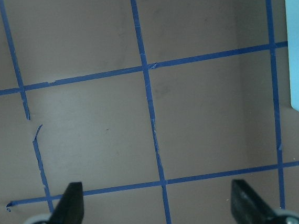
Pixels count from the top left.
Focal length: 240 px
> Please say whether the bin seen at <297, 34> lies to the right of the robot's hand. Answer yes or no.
Yes.
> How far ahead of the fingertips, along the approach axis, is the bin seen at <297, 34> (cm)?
26.2
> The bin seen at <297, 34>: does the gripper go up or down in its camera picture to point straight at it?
up
